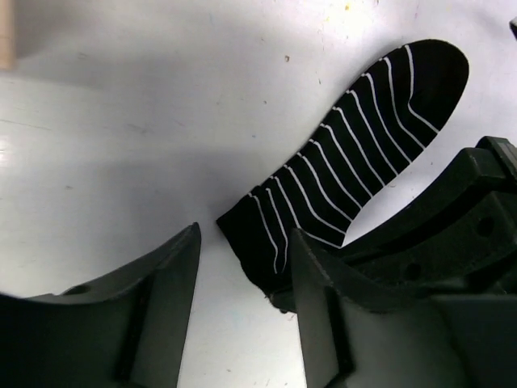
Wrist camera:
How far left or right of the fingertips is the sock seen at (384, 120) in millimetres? Approximately 83 mm to the right.
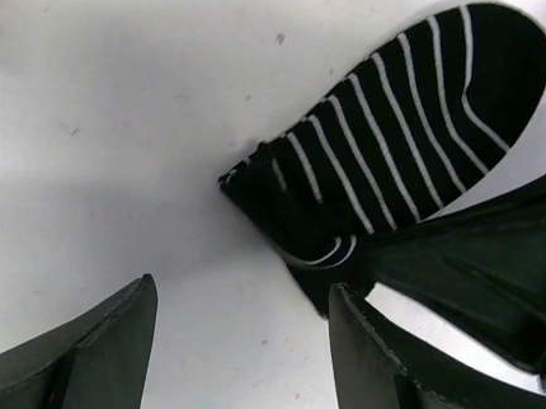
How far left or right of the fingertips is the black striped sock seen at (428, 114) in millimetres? Approximately 74 mm to the right.
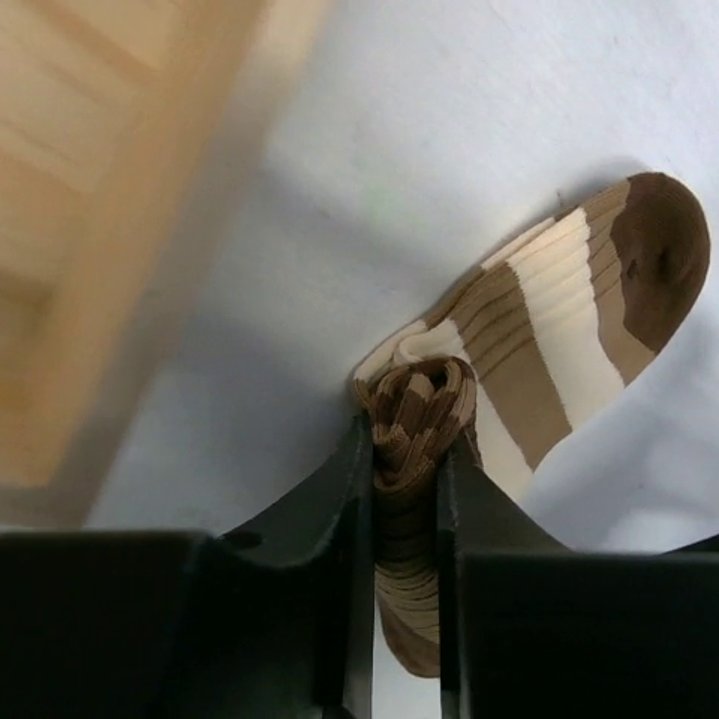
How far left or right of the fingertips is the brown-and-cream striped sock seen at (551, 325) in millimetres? Approximately 40 mm to the right.
